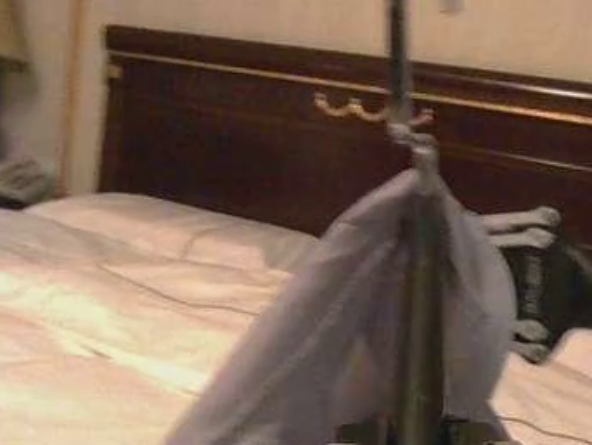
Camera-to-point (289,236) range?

In this image, the depth of point (289,236) is roughly 191 centimetres.

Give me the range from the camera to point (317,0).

Looking through the camera, point (317,0) is about 206 centimetres away.

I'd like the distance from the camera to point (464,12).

The photo places point (464,12) at a depth of 185 centimetres.

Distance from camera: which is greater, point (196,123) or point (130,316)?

Ranking point (196,123) and point (130,316) by depth, the farther comes out as point (196,123).

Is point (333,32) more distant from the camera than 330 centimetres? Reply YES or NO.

NO

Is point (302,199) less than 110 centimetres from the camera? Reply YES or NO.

NO

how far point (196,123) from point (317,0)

The estimated distance from point (317,0) to point (196,123) is 53 centimetres.

